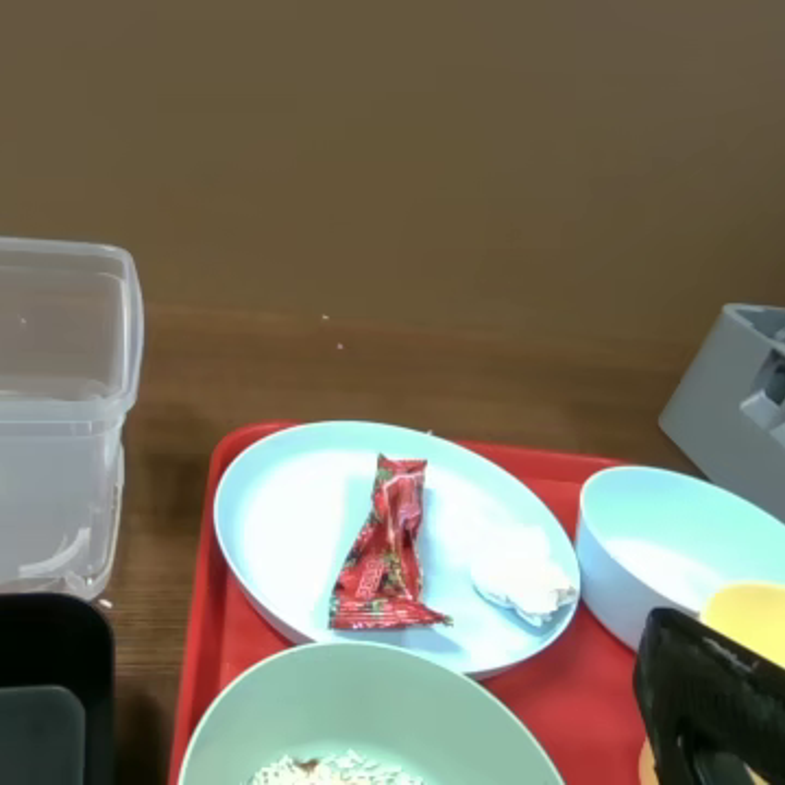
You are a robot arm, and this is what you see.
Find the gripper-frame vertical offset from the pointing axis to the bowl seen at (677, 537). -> 16.7 cm down.
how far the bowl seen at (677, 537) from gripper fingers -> About 36.0 cm.
